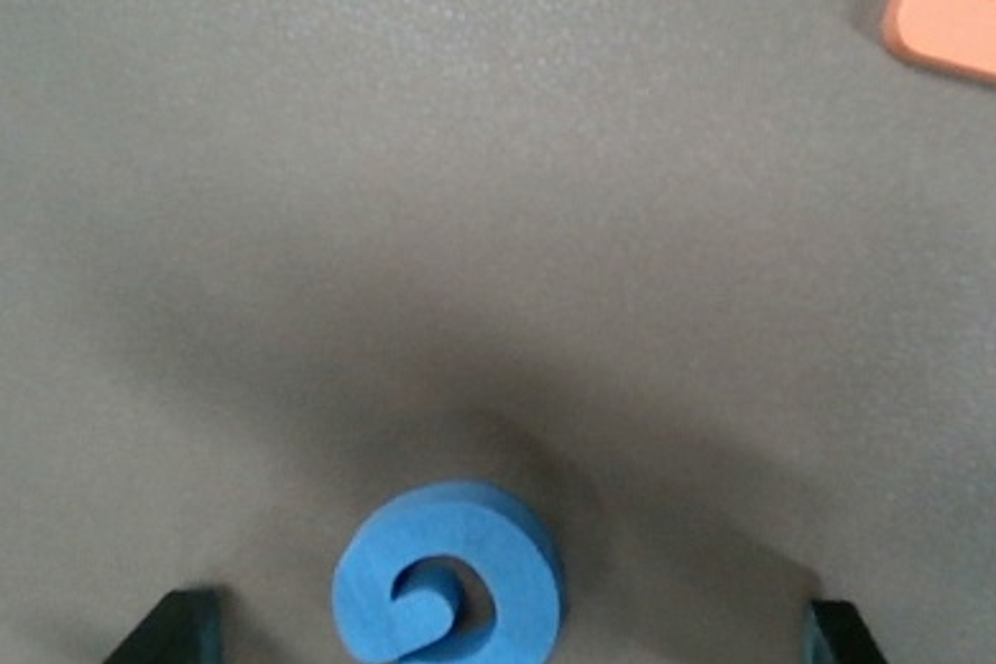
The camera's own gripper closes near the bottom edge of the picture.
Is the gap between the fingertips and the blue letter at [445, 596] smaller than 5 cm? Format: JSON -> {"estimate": true}
